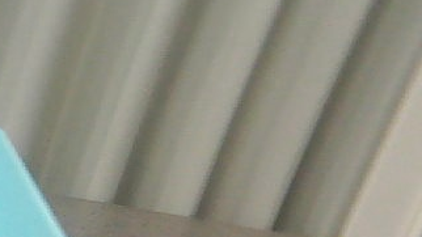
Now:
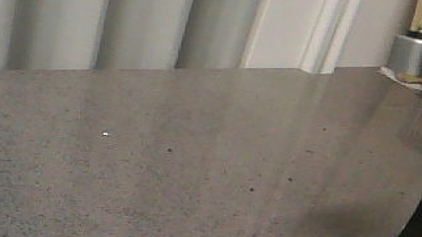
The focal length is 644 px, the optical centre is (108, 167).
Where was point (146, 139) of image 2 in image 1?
out of view
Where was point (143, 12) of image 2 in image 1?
[246, 173]
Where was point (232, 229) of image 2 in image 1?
out of view
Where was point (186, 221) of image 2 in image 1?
out of view
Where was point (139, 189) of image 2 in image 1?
out of view
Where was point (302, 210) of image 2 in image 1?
out of view
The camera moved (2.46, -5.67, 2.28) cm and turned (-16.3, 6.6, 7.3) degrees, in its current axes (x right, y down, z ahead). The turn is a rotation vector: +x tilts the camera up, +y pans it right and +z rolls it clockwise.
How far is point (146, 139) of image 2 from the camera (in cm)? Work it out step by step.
In image 1: out of view, so can't triangulate
Estimated depth ≈ 64.8 cm
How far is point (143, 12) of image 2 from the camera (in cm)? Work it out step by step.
In image 1: (246, 173)
Lens distortion: small
Corrected for the turn = (246, 173) rotated by (16.3, -6.6, -7.3) degrees = (162, -27)
Disparity in y = -27 - 12 = -39 px
Pixels from centre = -27 - 167 = -194 px
Depth = (focal length * move down - pixels from centre * move ahead) / disparity = (644 * (-5.67) - (-194) * 2.28) / (-39) = (-3651.48 - (-442.32)) / (-39) = -3209.16 / (-39) = 82.3 cm
